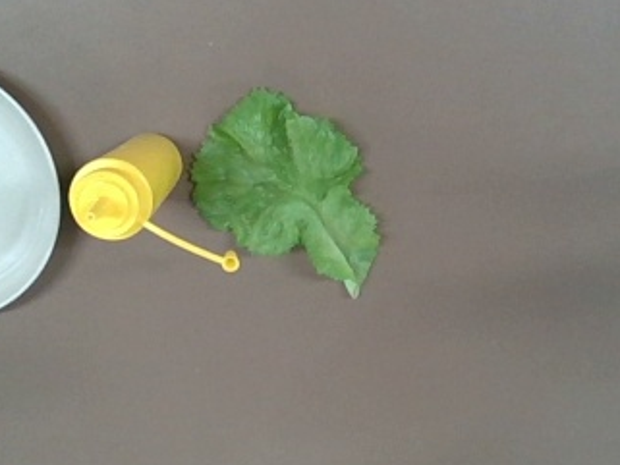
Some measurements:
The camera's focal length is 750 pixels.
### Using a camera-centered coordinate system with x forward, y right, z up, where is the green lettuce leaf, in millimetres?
(545, -11, 41)

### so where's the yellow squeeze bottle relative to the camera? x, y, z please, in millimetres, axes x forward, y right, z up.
(410, -91, 22)

